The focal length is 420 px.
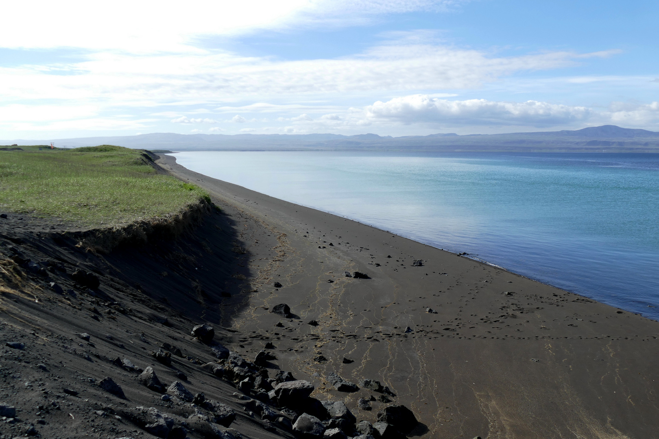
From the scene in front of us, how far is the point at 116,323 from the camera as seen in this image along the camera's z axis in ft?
22.3

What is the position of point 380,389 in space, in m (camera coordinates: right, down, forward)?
(0.89, 2.98, 7.34)

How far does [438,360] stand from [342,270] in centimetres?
642

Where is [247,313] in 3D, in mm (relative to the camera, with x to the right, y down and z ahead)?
(-2045, 2327, 10406)

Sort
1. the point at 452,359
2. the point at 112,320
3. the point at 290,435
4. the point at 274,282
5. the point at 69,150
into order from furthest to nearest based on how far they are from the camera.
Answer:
the point at 69,150
the point at 274,282
the point at 452,359
the point at 112,320
the point at 290,435

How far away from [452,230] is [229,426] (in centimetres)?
2229

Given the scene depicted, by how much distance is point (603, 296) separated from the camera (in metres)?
13.8

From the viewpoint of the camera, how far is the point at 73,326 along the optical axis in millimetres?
5688

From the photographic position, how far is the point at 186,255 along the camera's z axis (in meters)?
12.2

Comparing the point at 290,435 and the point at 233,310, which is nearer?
the point at 290,435

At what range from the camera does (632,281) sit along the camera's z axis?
1580cm

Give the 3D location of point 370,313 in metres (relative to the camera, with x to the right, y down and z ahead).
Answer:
(1.09, 2.48, 11.06)

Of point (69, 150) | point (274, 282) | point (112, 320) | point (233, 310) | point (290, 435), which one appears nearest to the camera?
point (290, 435)

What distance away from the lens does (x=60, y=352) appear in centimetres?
461

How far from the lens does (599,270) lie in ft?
56.2

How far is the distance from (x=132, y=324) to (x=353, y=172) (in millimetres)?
71589

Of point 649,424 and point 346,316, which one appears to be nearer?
point 649,424

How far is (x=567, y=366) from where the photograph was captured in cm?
868

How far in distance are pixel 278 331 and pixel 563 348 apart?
255 inches

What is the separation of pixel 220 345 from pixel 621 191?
57627mm

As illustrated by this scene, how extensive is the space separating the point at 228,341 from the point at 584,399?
6.84 meters

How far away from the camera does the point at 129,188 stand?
17656 millimetres

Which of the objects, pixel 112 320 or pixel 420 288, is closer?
pixel 112 320
